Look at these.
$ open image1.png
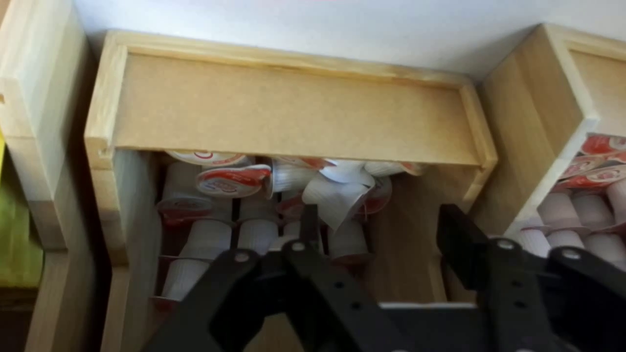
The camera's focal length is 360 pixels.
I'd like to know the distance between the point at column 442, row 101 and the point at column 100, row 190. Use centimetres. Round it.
Approx. 15 cm
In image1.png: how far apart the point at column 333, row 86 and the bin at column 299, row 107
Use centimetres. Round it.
Approx. 2 cm
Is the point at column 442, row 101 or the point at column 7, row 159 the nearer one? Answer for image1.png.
The point at column 7, row 159
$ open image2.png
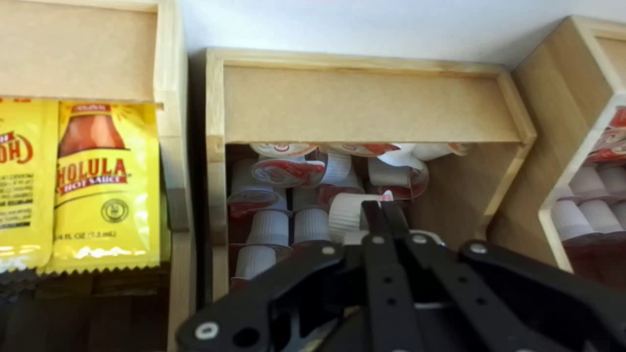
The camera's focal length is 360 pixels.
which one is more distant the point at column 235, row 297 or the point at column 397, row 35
The point at column 397, row 35
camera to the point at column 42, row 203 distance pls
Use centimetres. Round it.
Approx. 12 cm
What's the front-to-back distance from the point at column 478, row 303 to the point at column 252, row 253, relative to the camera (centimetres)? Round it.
Approx. 17 cm
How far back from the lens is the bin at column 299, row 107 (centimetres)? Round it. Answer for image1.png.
Approx. 15 cm
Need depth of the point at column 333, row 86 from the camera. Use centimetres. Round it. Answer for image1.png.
Approx. 16 cm
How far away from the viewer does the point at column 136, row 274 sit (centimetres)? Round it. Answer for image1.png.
Approx. 17 cm
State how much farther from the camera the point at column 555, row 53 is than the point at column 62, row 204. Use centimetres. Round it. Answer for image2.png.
Approx. 6 cm
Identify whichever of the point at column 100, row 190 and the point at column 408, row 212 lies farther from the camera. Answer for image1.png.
The point at column 408, row 212
